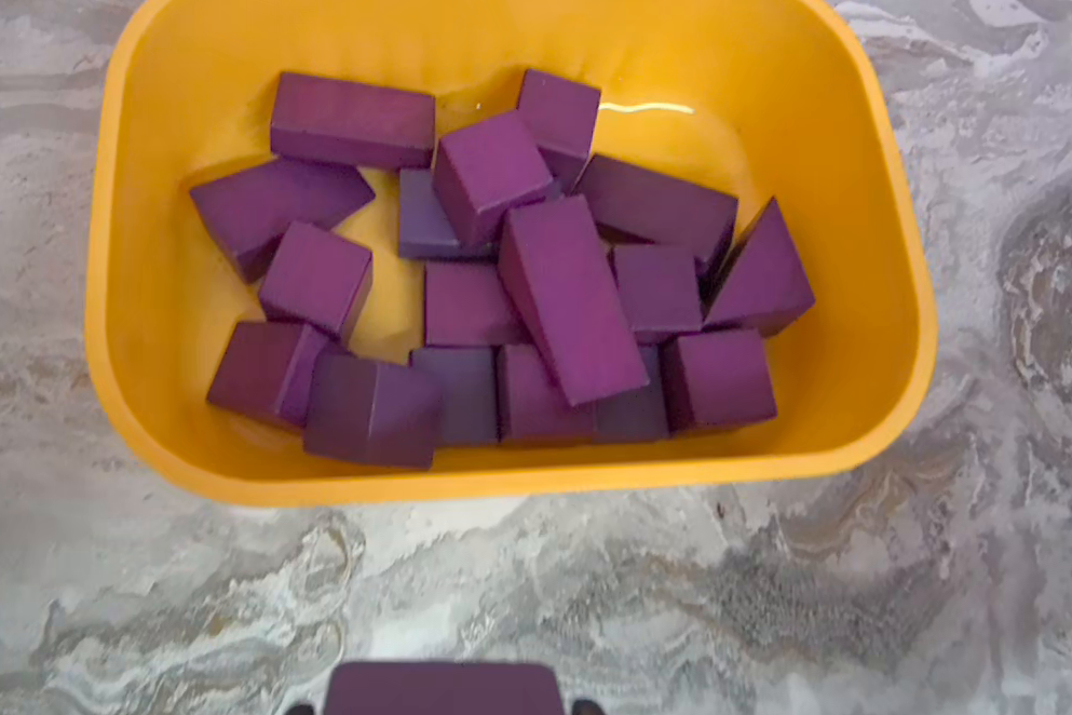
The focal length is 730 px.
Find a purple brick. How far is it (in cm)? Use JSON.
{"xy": [551, 260], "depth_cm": 23.8}
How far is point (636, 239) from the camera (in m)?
0.273
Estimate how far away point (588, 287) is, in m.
0.238
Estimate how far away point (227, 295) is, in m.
0.264
